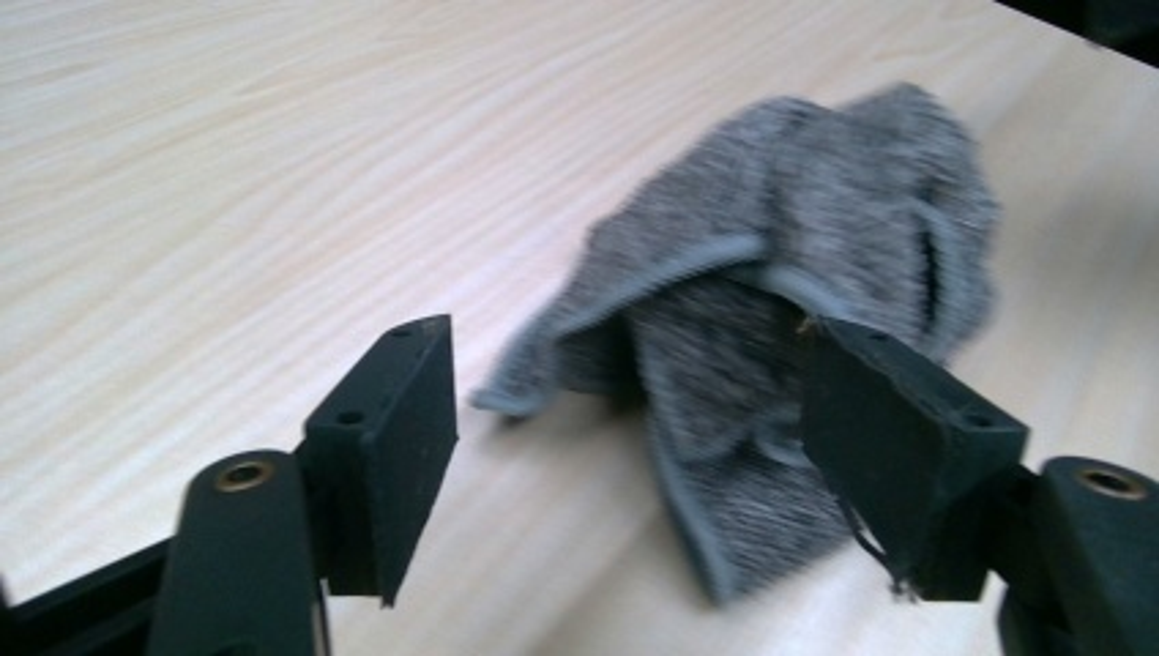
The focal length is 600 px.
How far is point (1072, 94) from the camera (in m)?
0.33
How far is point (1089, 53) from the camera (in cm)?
36.4
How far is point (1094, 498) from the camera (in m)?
0.06
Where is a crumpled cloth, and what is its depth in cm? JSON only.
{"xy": [794, 315], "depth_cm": 12.8}
